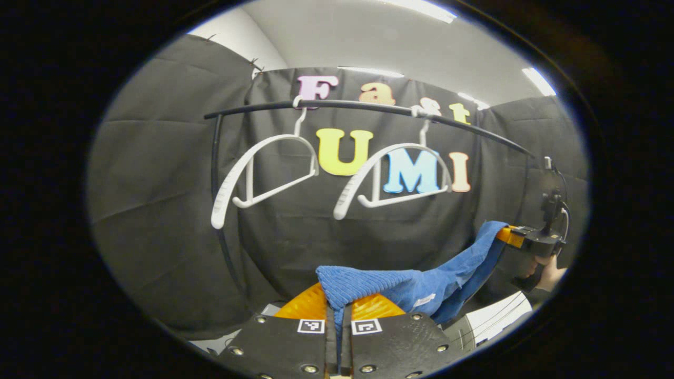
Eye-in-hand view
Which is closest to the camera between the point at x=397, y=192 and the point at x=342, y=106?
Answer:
the point at x=342, y=106
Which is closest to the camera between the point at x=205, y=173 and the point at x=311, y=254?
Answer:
the point at x=205, y=173
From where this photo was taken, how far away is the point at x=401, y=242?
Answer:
0.955 metres
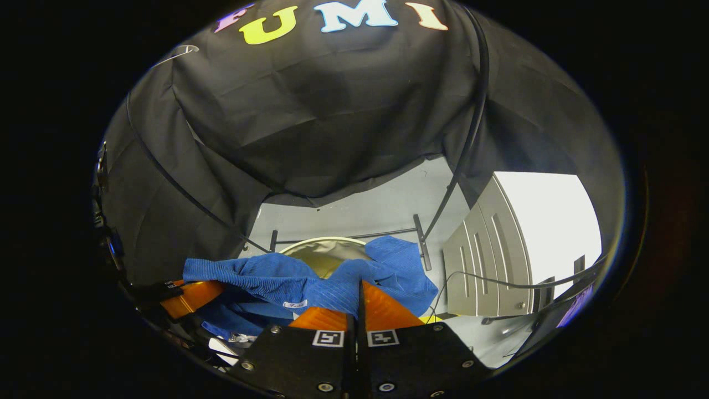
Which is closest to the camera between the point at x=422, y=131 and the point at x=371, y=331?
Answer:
the point at x=371, y=331
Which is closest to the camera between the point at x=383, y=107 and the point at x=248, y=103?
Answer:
the point at x=248, y=103
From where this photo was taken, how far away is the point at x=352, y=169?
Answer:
1.101 metres
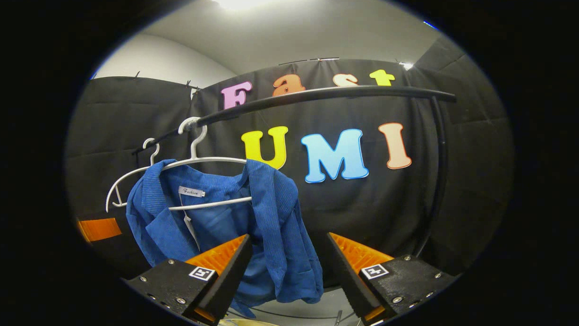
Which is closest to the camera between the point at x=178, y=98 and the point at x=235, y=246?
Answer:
the point at x=235, y=246
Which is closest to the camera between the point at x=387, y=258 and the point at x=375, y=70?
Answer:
the point at x=387, y=258
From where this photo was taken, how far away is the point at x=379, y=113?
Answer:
0.742 metres
